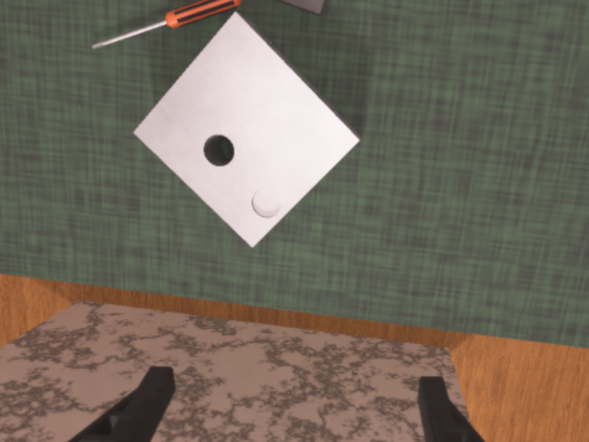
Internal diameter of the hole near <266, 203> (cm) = 2.4
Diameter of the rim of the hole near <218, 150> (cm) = 2.5
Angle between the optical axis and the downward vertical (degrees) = 15
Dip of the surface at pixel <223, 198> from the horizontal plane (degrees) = 0
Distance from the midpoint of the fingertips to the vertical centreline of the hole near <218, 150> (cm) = 11.3
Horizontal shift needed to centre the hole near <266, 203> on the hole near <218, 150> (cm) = 5.6
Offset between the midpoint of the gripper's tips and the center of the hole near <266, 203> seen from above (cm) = 6.9
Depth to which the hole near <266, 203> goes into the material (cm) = 0.4
